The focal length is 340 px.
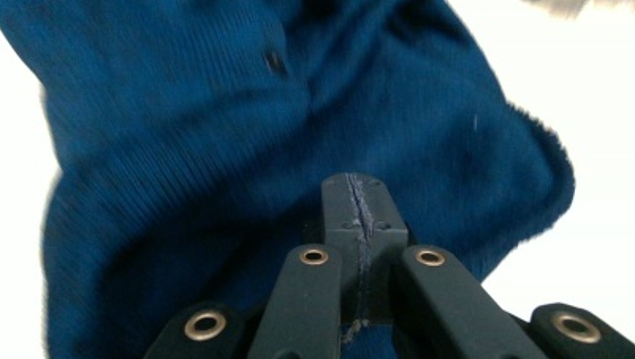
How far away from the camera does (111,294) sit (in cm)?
10.0

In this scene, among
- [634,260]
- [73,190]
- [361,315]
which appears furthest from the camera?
[634,260]

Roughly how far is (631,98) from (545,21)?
0.064 meters

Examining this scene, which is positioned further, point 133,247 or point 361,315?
point 133,247

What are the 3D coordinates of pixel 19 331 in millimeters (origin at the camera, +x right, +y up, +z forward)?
(-99, -50, 113)

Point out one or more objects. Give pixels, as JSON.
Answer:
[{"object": "blue knit", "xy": [222, 125]}]

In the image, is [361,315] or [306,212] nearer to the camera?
[361,315]

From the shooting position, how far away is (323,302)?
0.191ft

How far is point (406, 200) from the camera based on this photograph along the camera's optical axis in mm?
121

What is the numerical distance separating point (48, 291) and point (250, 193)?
0.232 ft

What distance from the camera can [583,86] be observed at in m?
0.186

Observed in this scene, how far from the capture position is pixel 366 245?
7.8 cm

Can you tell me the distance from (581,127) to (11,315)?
25.7 cm

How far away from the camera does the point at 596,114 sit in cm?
17.9

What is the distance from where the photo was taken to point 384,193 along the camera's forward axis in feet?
0.302

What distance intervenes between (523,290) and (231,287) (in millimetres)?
115

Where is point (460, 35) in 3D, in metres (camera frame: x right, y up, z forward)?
(0.068, 0.069, 0.162)

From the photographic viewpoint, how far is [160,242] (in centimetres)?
10.8
